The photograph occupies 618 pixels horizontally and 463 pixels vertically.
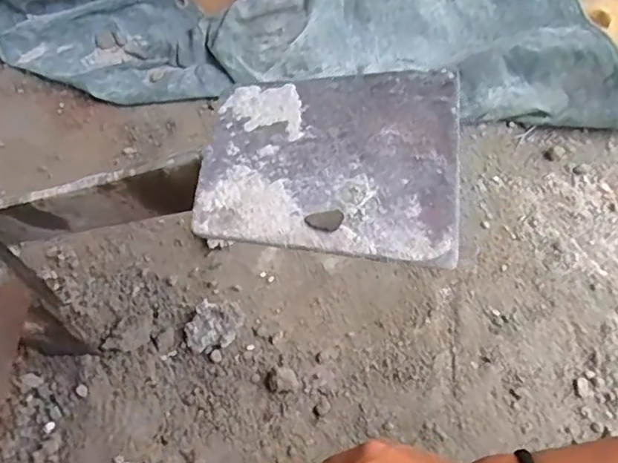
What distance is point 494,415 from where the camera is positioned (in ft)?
1.870

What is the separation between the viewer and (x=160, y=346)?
1.999 feet

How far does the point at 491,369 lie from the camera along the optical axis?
59.1 cm

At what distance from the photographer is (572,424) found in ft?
1.862

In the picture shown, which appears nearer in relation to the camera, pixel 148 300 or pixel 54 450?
pixel 54 450

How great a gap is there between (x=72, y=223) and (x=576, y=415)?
51.0 centimetres

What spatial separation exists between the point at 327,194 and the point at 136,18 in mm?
641

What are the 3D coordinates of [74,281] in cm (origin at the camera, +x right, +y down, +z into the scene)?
(-27.0, 5.8, 65.7)

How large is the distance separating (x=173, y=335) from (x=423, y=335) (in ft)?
0.889

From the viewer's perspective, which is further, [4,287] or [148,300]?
[148,300]

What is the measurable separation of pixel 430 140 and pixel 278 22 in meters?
0.507

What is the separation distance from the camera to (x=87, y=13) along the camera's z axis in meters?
0.820

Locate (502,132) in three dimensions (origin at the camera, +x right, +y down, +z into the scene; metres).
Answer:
(0.254, -0.130, 0.749)

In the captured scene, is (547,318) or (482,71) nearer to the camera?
(547,318)

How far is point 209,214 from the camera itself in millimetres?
331

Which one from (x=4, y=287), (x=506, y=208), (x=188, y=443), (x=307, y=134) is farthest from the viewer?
(x=506, y=208)

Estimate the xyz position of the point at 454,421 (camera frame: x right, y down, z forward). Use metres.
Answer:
(0.145, 0.189, 0.566)

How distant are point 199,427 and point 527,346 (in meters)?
0.348

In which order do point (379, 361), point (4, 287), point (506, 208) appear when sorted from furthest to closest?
point (506, 208) > point (379, 361) > point (4, 287)

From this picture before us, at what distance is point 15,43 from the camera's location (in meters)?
0.815

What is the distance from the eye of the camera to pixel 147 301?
0.640m

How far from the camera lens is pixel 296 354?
0.616 m

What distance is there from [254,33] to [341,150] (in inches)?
19.60
